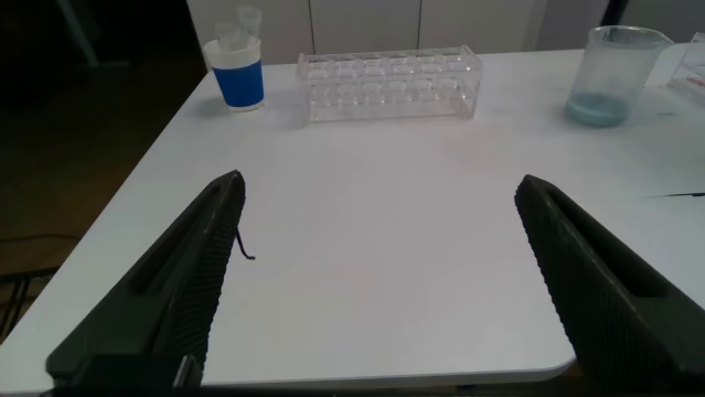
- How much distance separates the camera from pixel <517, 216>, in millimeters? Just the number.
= 344
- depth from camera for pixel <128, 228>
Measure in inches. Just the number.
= 13.9
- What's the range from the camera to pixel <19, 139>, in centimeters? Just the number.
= 202.0
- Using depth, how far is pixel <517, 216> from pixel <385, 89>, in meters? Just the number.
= 0.236
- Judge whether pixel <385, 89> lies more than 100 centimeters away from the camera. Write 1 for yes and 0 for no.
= 0
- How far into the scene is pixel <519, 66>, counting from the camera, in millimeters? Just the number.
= 625
